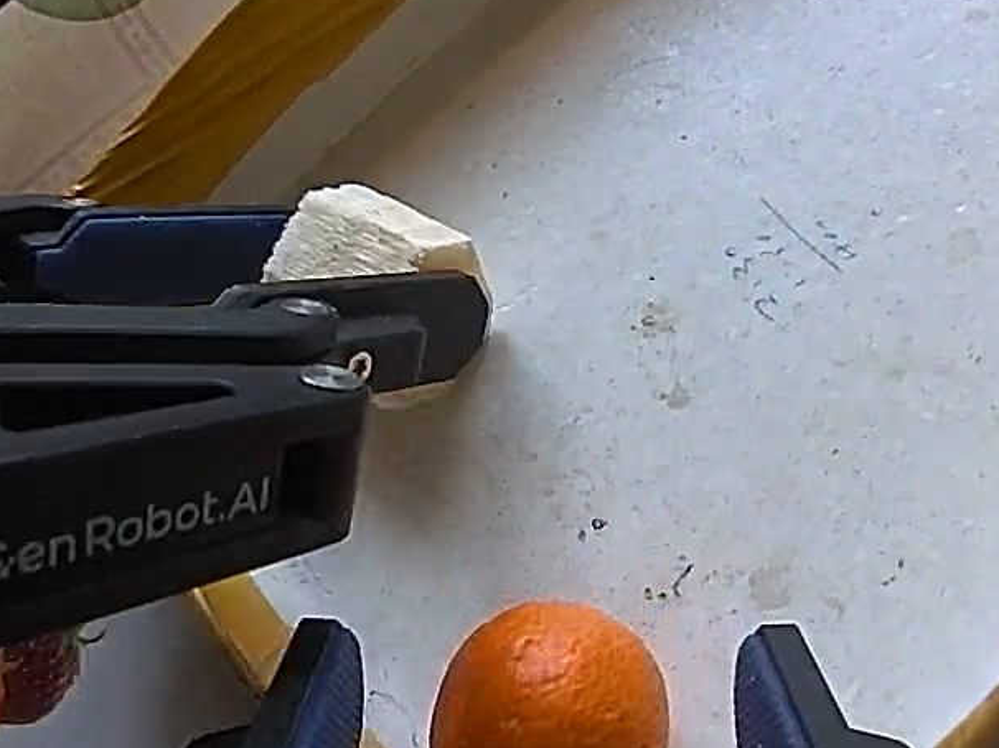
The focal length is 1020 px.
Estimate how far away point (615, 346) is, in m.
0.185
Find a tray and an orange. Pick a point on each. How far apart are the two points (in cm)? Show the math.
Tray: pixel (919, 37), depth ≈ 19.0 cm
Orange: pixel (553, 705), depth ≈ 12.8 cm
Offset in the image plane ≈ 13.7 cm
Depth offset = 19.0 - 12.8 = 6.2 cm
Distance = √(offset in the image plane² + depth offset²) = √(13.7² + 6.2²) = 15.0 cm
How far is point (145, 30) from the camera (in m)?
0.245
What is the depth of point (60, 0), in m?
0.226
